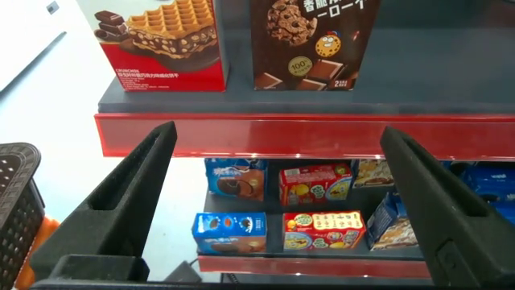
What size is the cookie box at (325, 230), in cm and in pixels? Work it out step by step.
True size ≈ 14.8 cm
Endpoints: (284, 232), (365, 229)
Size in the image = √((365 - 284)² + (232 - 229)²) = 81 px
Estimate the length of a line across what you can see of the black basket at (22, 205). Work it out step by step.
True size ≈ 13.0 cm
Endpoints: (22, 143), (22, 265)
Size in the image = 265 - 143 = 122 px
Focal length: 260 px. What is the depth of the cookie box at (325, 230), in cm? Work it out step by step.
Depth = focal length · true size / size in the image = 260 · 14.8 / 81 = 47.5 cm
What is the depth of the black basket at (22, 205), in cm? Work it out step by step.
Depth = focal length · true size / size in the image = 260 · 13.0 / 122 = 27.7 cm
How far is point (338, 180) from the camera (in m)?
0.549
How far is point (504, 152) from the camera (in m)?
0.230
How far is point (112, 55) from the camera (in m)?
0.218
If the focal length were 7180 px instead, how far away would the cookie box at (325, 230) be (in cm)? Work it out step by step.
Depth = focal length · true size / size in the image = 7180 · 14.8 / 81 = 1311.9 cm
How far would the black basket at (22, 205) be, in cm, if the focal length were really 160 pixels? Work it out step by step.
Depth = focal length · true size / size in the image = 160 · 13.0 / 122 = 17.0 cm
